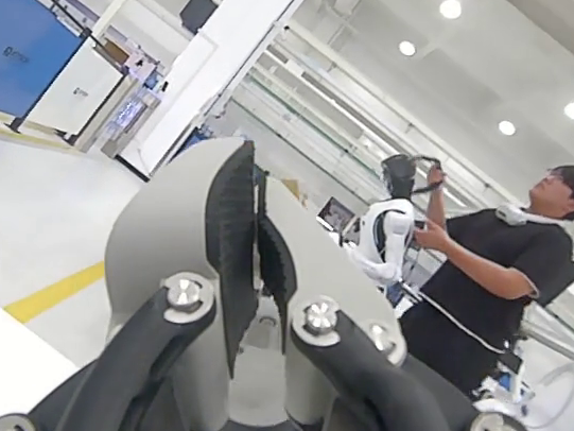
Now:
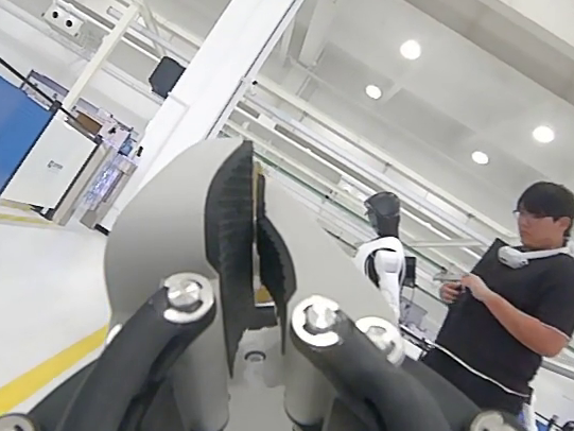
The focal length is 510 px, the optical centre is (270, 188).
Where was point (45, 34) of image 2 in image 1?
out of view
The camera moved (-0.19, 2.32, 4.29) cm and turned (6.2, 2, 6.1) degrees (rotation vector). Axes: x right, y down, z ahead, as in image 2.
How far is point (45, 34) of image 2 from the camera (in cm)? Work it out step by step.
In image 1: out of view, so can't triangulate
Depth by eye ~ 715.2 cm
